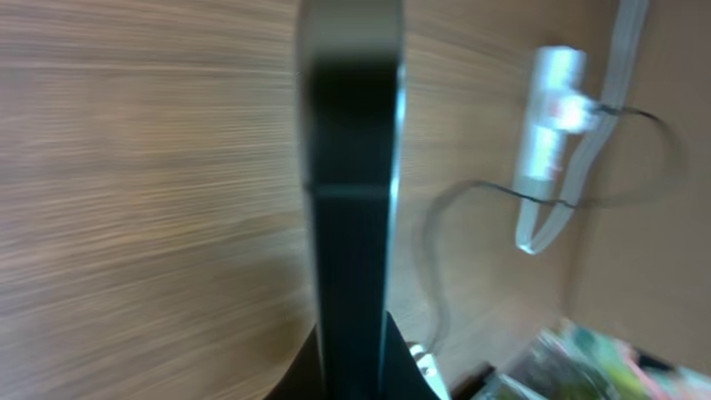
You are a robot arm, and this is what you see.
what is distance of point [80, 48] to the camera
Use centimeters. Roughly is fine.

I'd estimate 17 cm.

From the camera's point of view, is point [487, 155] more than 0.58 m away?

No

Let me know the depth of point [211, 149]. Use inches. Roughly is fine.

9 in from the camera.

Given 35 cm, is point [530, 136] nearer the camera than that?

No

